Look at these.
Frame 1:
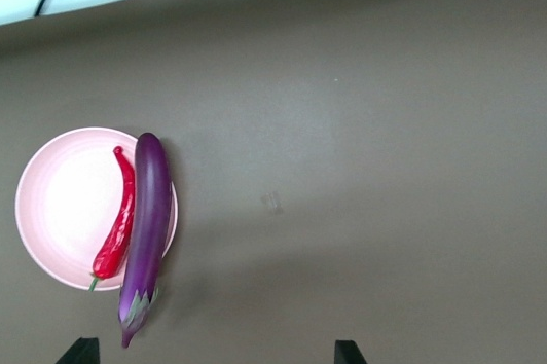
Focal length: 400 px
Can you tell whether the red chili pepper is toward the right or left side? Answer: left
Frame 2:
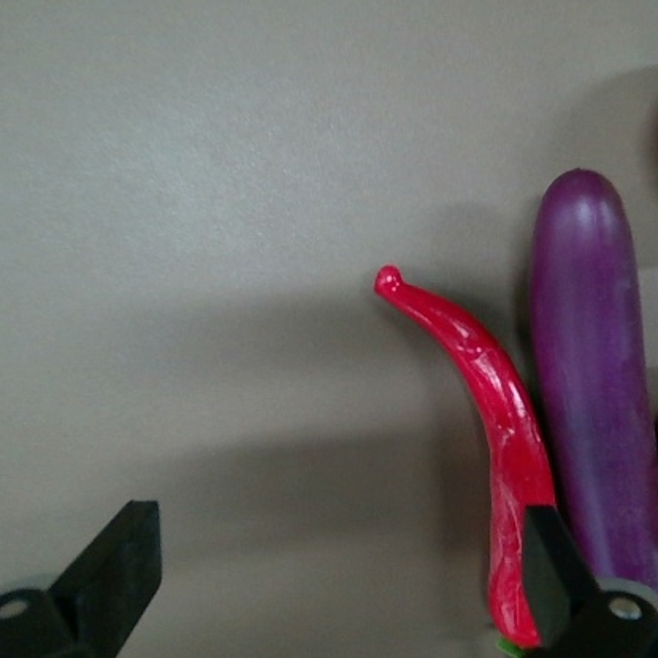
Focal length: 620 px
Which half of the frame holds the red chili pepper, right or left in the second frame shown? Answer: right
